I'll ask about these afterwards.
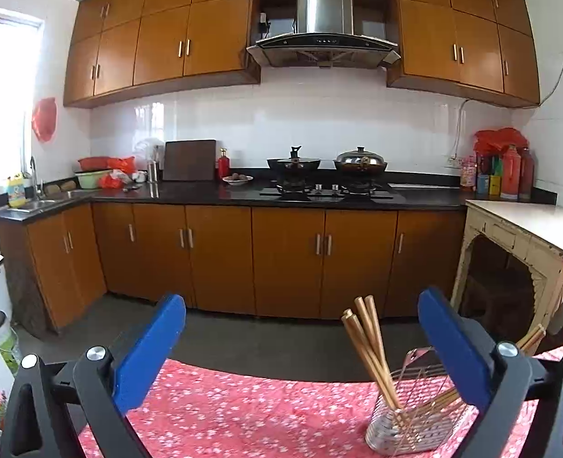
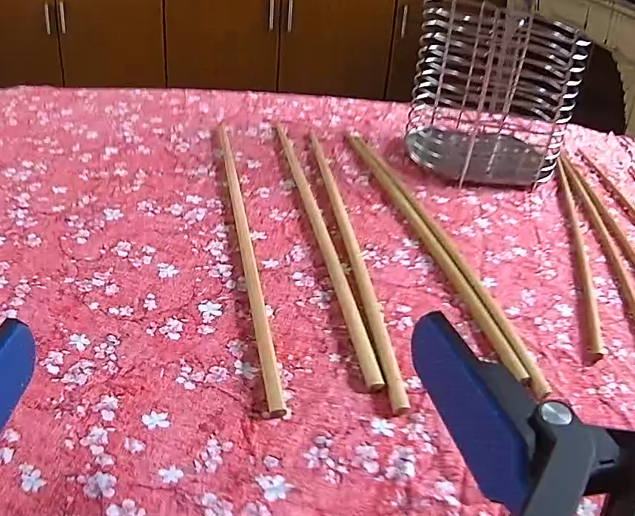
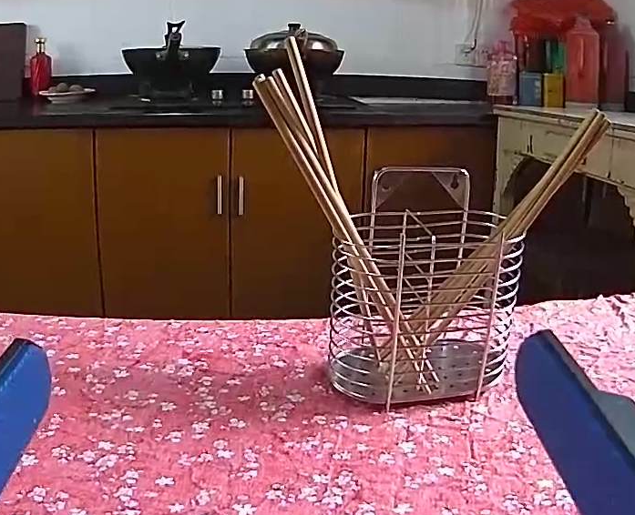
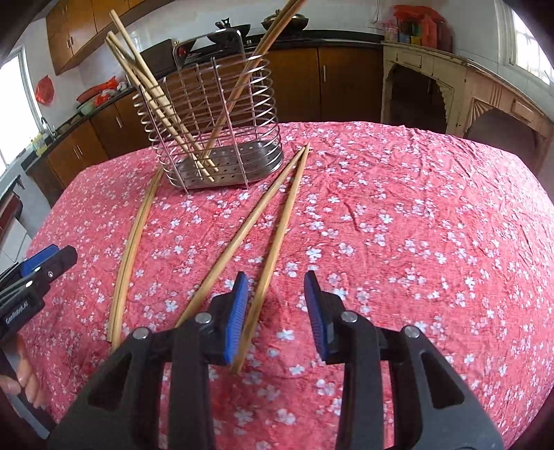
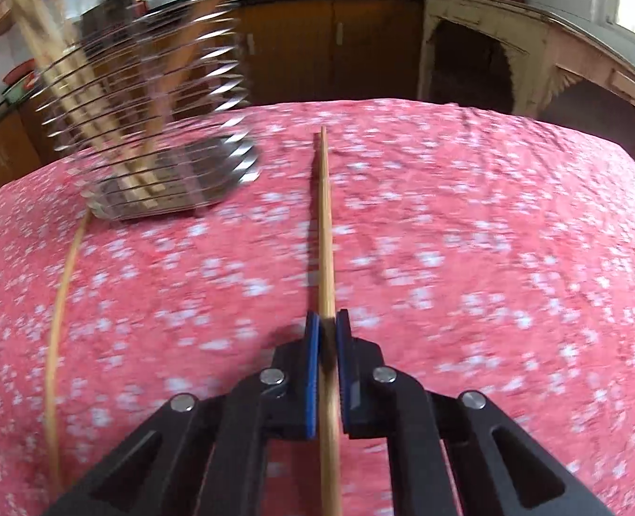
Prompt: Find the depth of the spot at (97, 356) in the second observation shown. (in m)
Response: I'd estimate 0.18 metres.

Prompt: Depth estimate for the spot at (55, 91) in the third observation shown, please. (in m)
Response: That's 1.74 metres.

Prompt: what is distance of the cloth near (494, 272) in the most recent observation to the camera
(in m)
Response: That's 0.14 metres.

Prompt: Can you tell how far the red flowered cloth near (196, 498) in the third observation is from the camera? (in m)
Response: Estimated at 0.31 metres.

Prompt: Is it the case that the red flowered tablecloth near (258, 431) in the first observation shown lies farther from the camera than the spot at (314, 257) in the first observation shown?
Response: no

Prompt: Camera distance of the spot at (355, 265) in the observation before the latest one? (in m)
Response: Close to 0.15 metres.

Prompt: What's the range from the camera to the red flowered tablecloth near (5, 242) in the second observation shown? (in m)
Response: Around 0.23 metres.

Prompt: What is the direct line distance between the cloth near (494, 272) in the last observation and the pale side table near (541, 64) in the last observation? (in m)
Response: Roughly 0.61 metres.

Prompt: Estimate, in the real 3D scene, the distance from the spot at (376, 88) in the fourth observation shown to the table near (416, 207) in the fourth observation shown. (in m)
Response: 1.30 metres

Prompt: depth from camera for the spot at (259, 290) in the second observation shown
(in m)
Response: Depth: 0.23 metres.

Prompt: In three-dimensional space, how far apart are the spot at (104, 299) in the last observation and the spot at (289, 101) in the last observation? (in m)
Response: They're about 1.31 metres apart.

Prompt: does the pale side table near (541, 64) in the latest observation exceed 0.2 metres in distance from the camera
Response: yes

